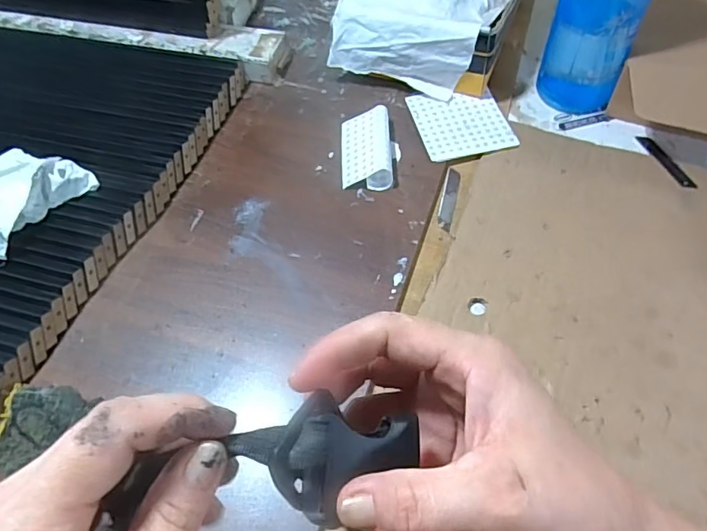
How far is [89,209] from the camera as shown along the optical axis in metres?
0.619

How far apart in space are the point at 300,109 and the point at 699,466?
24.53 inches

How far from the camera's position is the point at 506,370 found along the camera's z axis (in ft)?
0.621

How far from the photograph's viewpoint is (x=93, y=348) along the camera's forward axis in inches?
22.19

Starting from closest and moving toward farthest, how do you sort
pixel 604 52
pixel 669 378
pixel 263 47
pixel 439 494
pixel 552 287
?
pixel 439 494 → pixel 669 378 → pixel 552 287 → pixel 604 52 → pixel 263 47

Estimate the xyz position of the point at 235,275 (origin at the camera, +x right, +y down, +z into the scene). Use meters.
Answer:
(-0.136, 0.011, 0.601)

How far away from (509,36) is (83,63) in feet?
2.143

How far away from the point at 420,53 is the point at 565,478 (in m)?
0.636

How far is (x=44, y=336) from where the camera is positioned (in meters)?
0.544

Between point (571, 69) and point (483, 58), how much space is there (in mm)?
113

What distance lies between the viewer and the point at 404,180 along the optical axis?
26.12 inches

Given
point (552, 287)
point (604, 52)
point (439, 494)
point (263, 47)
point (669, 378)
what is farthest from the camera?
point (263, 47)

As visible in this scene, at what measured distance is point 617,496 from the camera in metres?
0.171

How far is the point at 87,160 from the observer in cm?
65.3

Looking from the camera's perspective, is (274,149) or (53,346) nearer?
(53,346)

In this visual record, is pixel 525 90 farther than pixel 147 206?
Yes

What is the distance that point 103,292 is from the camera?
0.599 m

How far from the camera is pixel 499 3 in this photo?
0.743 m

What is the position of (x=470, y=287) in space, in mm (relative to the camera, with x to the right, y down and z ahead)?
(131, 25, 585)

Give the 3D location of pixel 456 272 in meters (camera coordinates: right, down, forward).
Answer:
(0.118, 0.008, 0.598)

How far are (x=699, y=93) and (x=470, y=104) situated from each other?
277mm

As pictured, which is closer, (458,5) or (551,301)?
(551,301)

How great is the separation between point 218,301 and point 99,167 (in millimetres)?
237
